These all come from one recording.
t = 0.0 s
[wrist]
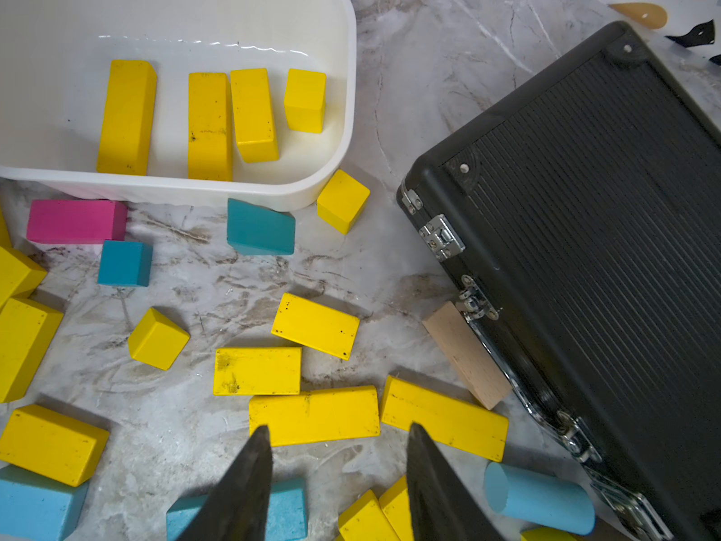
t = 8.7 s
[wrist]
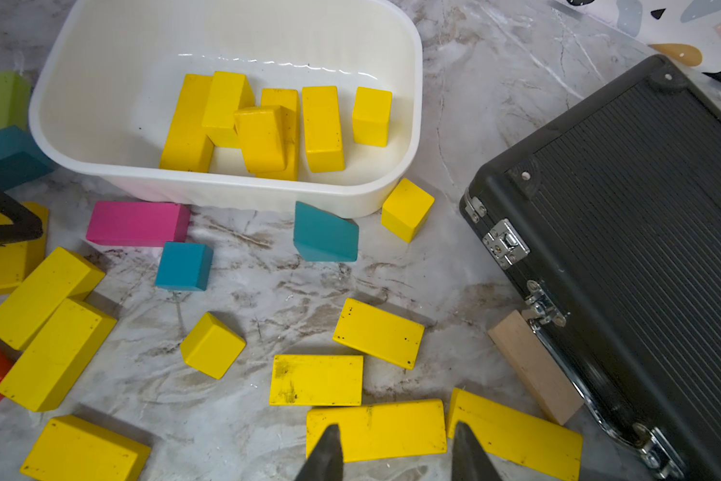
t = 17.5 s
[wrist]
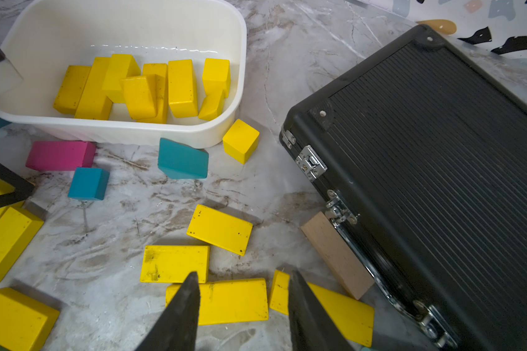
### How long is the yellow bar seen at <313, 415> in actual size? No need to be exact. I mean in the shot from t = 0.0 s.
It comes to about 0.09 m.

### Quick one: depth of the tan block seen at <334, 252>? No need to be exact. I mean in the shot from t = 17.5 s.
0.20 m.

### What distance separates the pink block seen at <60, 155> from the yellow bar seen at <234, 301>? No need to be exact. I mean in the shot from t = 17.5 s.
~0.23 m

